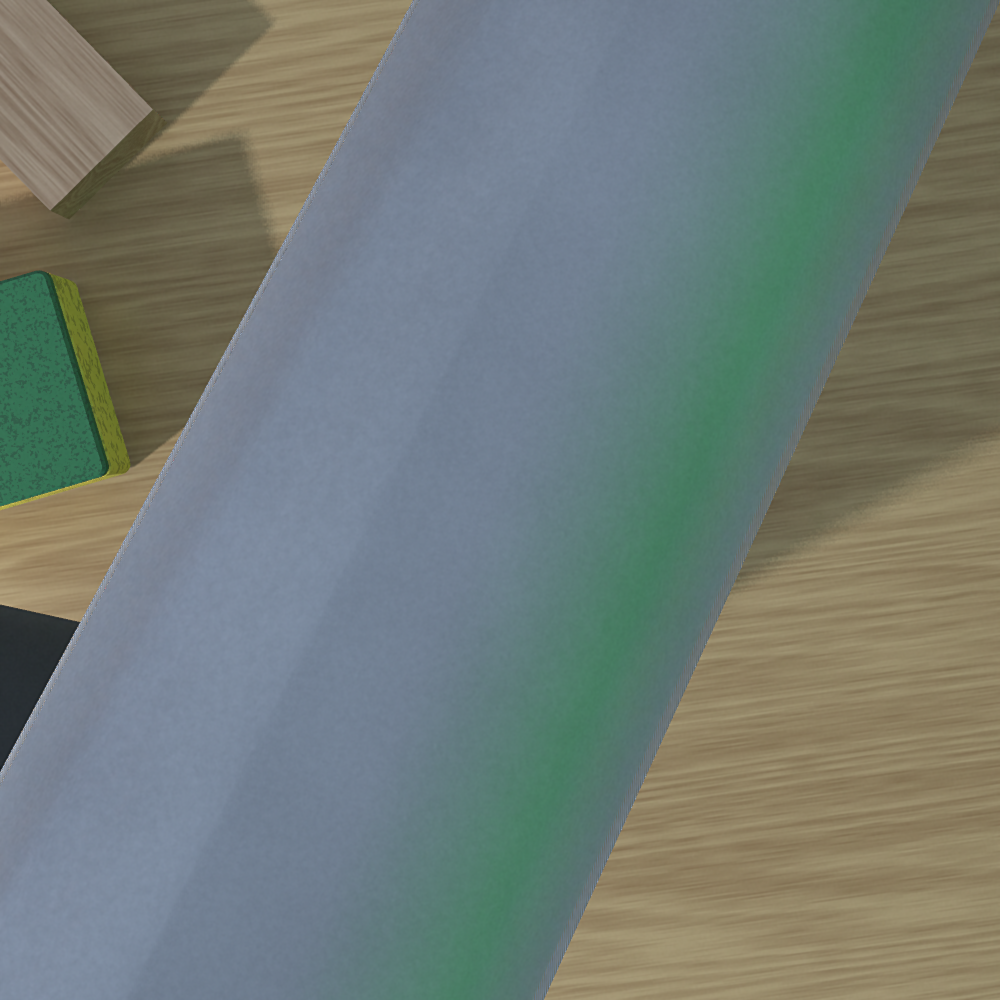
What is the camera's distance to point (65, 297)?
0.55m

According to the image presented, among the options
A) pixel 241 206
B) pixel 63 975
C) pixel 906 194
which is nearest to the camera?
pixel 63 975

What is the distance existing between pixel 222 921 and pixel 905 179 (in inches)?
4.92

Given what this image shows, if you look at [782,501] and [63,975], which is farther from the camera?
[782,501]

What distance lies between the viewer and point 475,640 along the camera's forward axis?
0.648 ft

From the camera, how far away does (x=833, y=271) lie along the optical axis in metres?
0.22

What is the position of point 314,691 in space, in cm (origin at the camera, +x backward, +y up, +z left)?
(-19.5, -2.1, 2.0)

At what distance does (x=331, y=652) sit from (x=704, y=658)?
39.6 centimetres

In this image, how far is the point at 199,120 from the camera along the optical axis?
57.4cm

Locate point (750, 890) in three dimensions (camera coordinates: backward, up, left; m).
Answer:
(-0.584, -0.126, -0.081)

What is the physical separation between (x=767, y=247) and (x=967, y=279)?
382 mm

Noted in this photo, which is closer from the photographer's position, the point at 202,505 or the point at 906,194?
the point at 202,505

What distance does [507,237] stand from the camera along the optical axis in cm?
20.6

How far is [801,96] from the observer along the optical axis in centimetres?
21.6

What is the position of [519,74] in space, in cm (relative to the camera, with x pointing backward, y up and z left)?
(-21.3, 5.0, -0.2)

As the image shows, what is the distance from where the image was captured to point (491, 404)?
0.20m

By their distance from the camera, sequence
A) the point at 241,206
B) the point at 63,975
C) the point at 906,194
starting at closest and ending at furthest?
the point at 63,975 → the point at 906,194 → the point at 241,206

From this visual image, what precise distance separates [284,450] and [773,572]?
1.287 feet

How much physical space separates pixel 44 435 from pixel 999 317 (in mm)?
299

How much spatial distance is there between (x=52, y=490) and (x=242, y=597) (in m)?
0.36

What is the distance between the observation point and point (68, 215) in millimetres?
571

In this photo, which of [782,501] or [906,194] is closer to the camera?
[906,194]

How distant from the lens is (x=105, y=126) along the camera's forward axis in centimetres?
55.0
